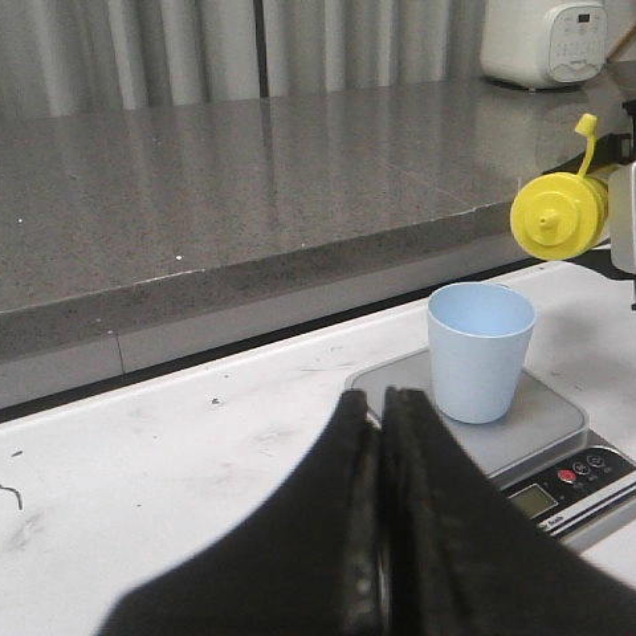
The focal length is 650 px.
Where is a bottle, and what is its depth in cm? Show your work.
Location: (558, 216)
Edge pixels: (548, 173), (606, 222)
Apparent size = sqrt((606 - 548)^2 + (222 - 173)^2) = 76 px
Real size: about 5.2 cm
Distance from the camera = focal length * real size / apparent size = 650 * 5.2 / 76 = 44.5 cm
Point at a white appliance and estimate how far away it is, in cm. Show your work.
Location: (545, 40)
Edge pixels: (481, 45), (607, 45)
Apparent size = 607 - 481 = 126 px
Real size: about 23.9 cm
Distance from the camera = focal length * real size / apparent size = 650 * 23.9 / 126 = 123.3 cm
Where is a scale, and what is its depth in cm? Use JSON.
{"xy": [563, 428], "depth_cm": 47.3}
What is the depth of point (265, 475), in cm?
47.8
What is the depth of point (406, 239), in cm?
66.4
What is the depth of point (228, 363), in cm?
60.4
